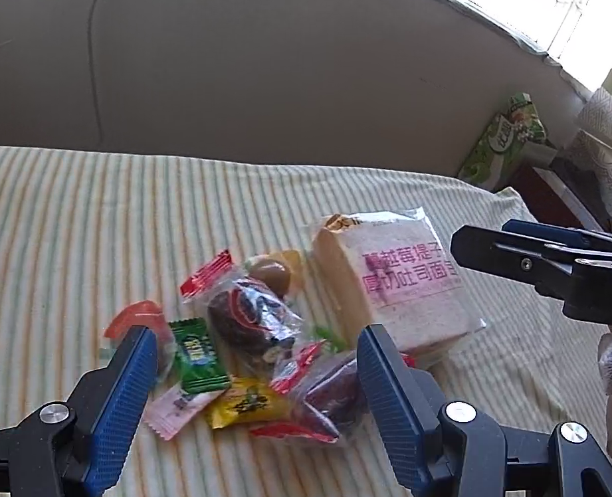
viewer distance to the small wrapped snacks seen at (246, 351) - 8.2 in.
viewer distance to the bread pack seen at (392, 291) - 9.9 in.
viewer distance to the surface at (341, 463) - 7.7 in.
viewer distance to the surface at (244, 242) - 11.0 in.
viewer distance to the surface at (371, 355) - 4.2 in.
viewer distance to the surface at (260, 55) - 23.7 in.
